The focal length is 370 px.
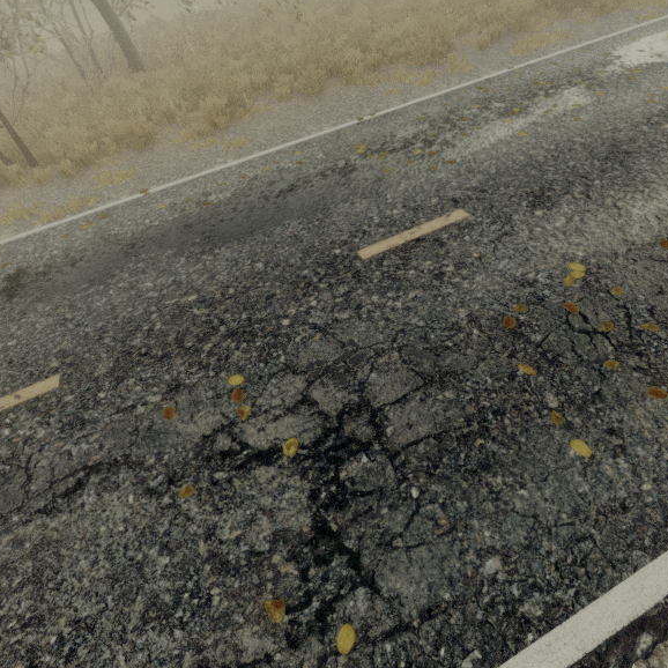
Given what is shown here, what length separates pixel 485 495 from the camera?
108 inches

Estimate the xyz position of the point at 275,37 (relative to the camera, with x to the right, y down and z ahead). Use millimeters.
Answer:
(-1859, -9441, 11575)

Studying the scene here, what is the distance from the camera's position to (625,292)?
11.9ft

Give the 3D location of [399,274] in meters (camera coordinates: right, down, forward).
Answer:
(0.73, -0.67, 4.13)

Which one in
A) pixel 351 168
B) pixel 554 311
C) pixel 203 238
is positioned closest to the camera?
pixel 554 311

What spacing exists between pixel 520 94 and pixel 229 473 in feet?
25.7

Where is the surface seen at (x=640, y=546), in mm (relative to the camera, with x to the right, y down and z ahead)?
(2022, 1395, 2472)

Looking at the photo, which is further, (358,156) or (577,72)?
(577,72)

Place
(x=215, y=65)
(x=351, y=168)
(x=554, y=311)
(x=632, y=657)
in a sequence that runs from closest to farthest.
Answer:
(x=632, y=657), (x=554, y=311), (x=351, y=168), (x=215, y=65)

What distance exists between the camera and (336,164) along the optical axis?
5897 mm

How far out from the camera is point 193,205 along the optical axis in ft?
18.7

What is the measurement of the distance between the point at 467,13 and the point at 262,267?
11.6 meters

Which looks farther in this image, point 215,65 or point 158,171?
point 215,65

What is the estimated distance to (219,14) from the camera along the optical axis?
43.2 feet

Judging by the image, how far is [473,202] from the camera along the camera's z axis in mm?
4755

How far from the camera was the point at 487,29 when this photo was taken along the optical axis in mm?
9853

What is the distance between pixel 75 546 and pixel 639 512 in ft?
13.4

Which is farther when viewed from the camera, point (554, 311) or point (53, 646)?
point (554, 311)

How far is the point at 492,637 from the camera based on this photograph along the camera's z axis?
2.29 meters

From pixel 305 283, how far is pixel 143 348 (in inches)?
73.4

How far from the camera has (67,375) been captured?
382 cm

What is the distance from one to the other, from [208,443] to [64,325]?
2580mm

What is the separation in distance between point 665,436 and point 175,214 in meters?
6.24
